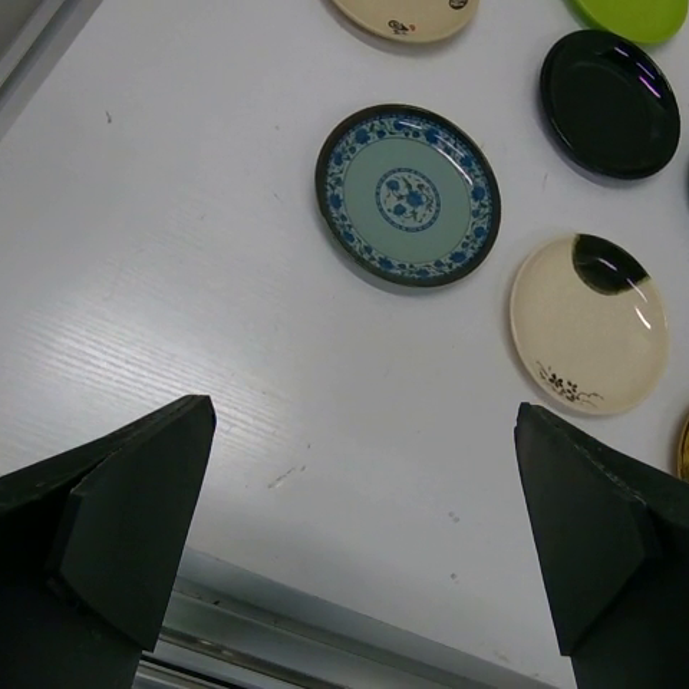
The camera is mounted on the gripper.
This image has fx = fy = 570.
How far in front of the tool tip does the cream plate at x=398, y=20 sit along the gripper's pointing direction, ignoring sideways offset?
Approx. 43.5 cm.
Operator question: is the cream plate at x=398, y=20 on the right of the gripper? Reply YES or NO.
YES.
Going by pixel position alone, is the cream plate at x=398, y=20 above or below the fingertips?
Above.
